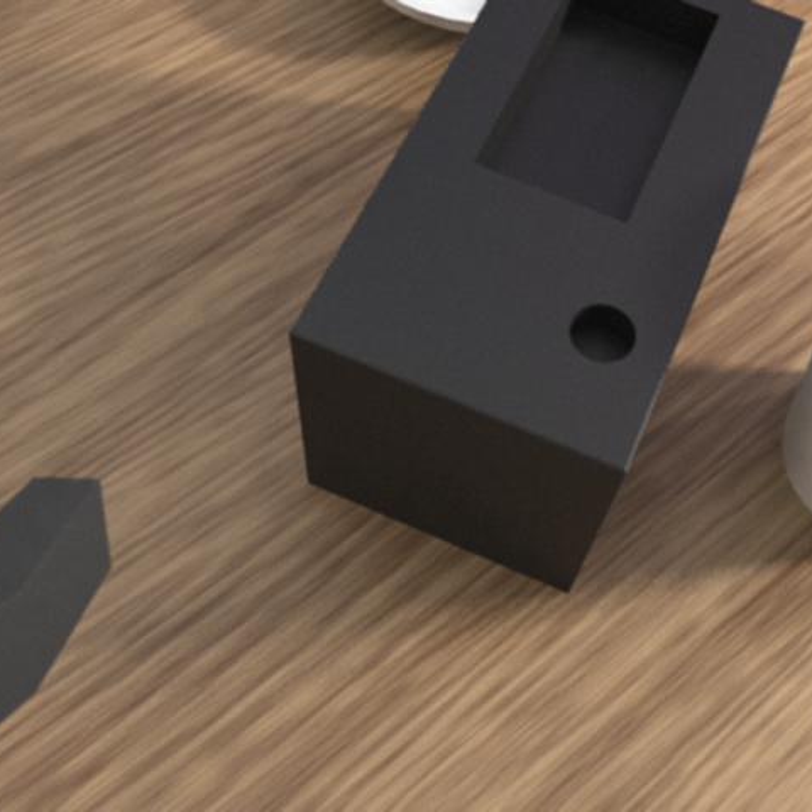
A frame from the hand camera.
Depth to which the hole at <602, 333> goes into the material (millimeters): 9 millimetres
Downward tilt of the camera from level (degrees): 63 degrees
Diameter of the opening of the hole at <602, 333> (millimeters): 14 millimetres
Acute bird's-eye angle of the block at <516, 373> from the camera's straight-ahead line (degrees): 22 degrees
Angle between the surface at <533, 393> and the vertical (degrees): 90 degrees
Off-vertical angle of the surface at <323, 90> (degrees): 90 degrees
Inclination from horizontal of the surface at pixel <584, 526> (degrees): 90 degrees
